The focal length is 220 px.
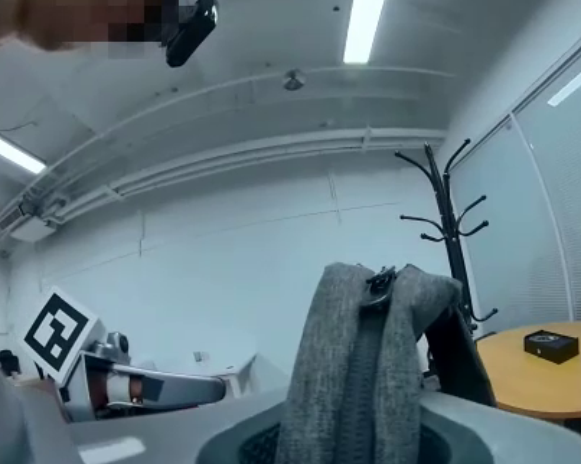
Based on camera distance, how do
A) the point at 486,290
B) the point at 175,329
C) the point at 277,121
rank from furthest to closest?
the point at 277,121 > the point at 175,329 > the point at 486,290

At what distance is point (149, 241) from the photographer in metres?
2.595

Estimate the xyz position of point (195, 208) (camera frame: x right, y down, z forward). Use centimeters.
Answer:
(-112.0, -29.7, 263.8)

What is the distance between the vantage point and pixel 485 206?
1568mm

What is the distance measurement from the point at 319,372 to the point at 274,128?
2758mm

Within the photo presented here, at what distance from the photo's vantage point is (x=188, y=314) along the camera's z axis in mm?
2295

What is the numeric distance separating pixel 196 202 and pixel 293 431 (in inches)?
112.51

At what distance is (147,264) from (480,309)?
3825 millimetres

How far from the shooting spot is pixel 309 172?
2.605 m

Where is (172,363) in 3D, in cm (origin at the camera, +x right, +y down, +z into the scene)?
(-142.3, 139.6, 216.4)

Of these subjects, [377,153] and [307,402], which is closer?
[307,402]

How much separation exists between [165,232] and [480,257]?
11.549ft

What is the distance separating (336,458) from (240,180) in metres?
2.771

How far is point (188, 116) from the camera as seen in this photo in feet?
7.961

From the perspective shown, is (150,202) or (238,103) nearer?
(238,103)

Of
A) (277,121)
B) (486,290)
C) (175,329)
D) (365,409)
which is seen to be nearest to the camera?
(365,409)

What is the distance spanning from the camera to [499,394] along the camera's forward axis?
0.381m

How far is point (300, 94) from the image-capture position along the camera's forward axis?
7.560ft

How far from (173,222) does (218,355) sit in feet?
5.227

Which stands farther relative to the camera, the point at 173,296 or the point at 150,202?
the point at 150,202

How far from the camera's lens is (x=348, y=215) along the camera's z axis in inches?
94.60

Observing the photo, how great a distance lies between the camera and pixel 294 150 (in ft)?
7.346

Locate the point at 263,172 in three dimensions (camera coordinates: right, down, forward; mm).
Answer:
(-331, -704, 2666)
